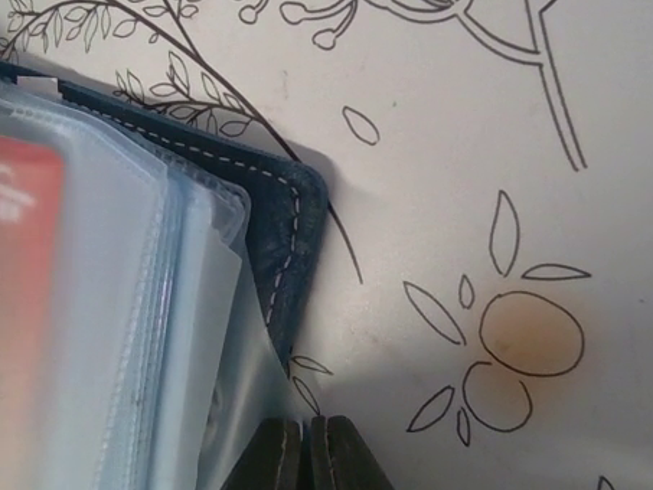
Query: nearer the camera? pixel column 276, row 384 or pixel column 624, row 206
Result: Pixel column 624, row 206.
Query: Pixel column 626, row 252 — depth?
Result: About 7.2 cm.
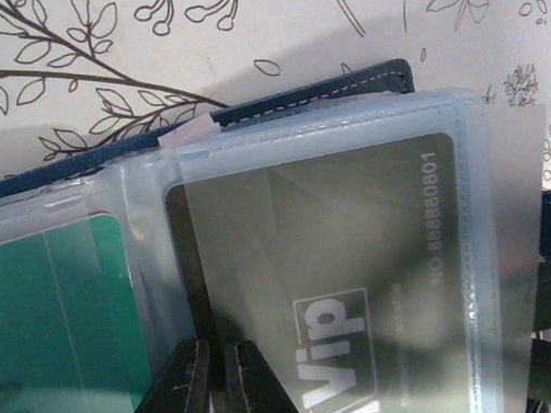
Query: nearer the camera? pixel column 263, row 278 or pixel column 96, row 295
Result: Pixel column 96, row 295.
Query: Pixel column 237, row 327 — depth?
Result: About 9.4 cm.
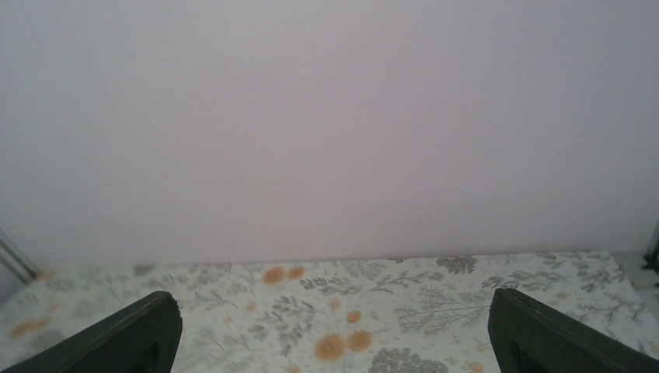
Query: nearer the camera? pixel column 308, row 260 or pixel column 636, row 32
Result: Pixel column 636, row 32.
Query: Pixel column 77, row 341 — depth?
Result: About 6.5 cm.
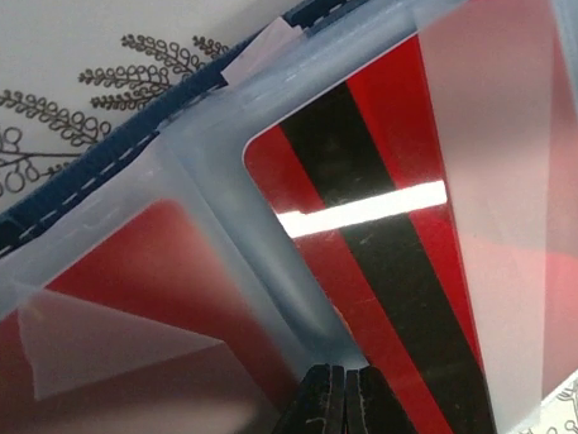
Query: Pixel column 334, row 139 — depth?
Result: About 7.5 cm.
